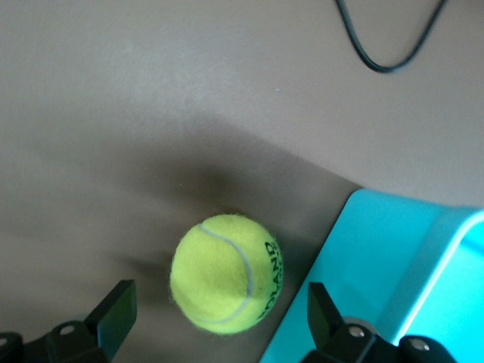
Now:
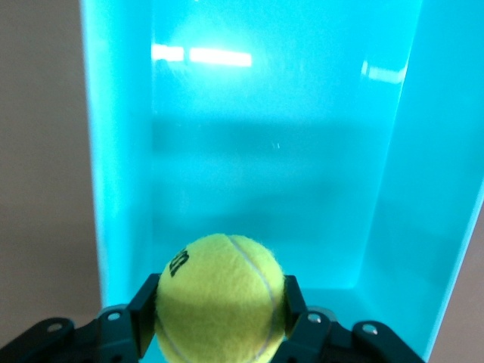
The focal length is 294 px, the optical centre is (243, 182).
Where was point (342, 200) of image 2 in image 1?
out of view
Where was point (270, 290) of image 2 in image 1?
moved
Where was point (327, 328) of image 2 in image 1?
on the gripper
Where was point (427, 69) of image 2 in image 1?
out of view
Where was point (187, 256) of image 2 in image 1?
moved
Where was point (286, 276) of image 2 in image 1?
on the gripper
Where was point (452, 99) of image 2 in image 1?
out of view
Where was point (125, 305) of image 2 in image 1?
on the gripper
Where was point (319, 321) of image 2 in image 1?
on the gripper
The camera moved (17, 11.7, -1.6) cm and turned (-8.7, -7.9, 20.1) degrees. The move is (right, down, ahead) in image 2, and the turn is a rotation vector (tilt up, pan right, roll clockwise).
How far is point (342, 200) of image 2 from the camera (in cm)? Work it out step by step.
In image 1: out of view, so can't triangulate
Depth by eye ≈ 28.9 cm
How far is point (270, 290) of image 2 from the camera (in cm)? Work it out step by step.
In image 1: it moved, so can't triangulate
Depth by eye ≈ 13.6 cm
